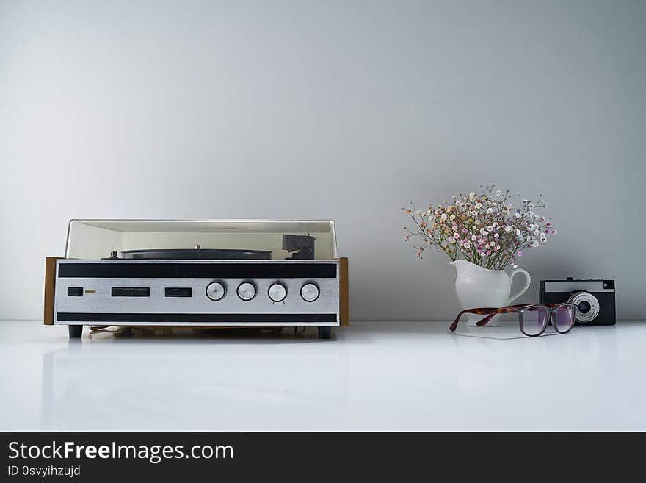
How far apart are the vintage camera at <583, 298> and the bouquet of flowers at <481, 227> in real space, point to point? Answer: about 177 mm
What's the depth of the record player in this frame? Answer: about 958 mm
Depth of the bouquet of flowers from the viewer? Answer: about 1099 mm
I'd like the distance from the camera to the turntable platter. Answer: about 972 mm
